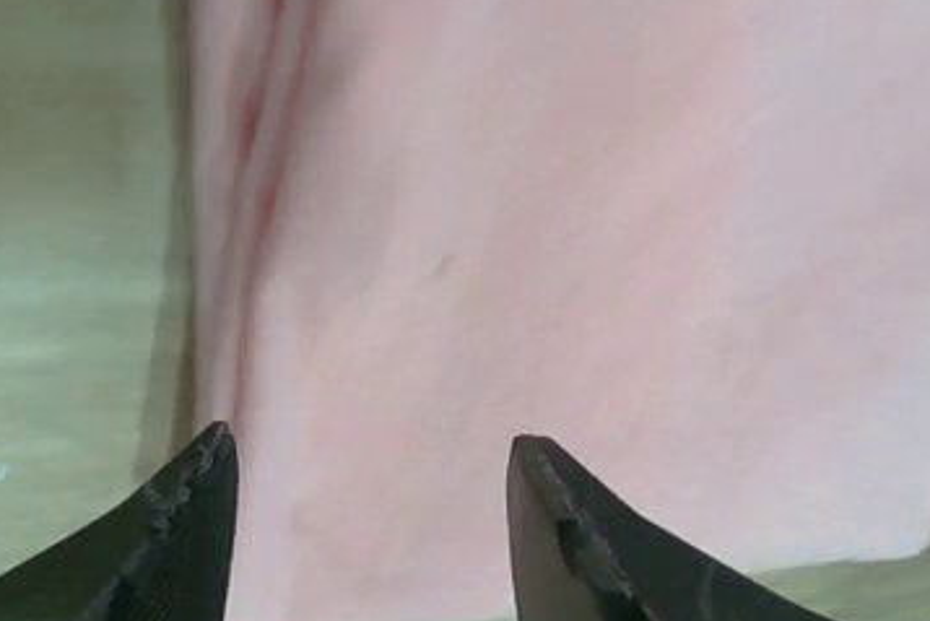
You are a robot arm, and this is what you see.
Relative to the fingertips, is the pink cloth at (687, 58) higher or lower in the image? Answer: higher
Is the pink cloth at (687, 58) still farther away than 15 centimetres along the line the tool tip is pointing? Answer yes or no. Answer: no
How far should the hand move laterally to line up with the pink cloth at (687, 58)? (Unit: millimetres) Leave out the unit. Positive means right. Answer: +59
